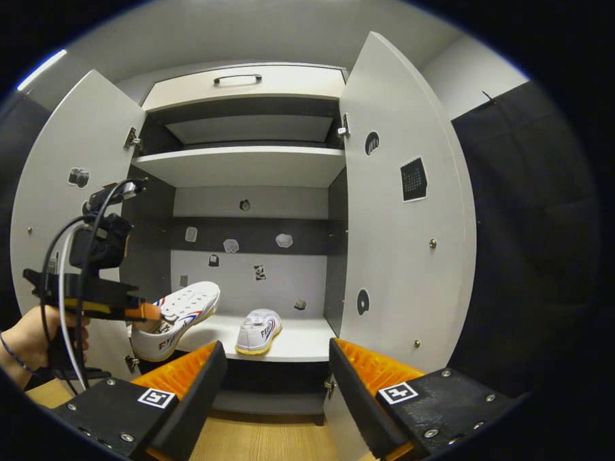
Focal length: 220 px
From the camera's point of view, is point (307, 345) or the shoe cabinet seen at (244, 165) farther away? The shoe cabinet seen at (244, 165) sits farther back.
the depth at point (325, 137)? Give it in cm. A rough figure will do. 68 centimetres, roughly.
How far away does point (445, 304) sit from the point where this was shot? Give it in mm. Maybe 134 millimetres.
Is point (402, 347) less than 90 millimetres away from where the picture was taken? no
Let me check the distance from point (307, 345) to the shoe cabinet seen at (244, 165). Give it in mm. Roughly 505 millimetres in a straight line.
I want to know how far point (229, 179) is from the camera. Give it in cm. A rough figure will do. Approximately 60 centimetres.
